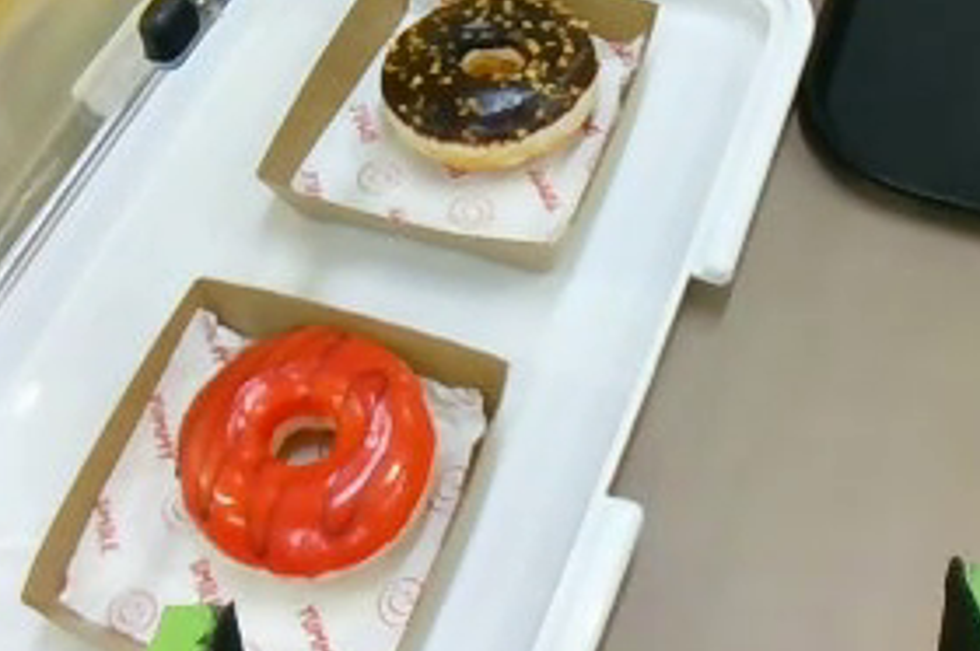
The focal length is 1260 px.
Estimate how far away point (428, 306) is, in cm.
49.5
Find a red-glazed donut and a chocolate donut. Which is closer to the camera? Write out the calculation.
Red-glazed donut: at (292, 519), depth: about 41.3 cm
Chocolate donut: at (491, 75), depth: about 53.0 cm
Comparison: 41.3 < 53.0
Answer: red-glazed donut
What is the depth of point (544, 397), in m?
0.468
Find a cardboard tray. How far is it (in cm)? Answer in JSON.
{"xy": [624, 19], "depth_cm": 55.7}
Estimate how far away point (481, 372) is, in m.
0.451
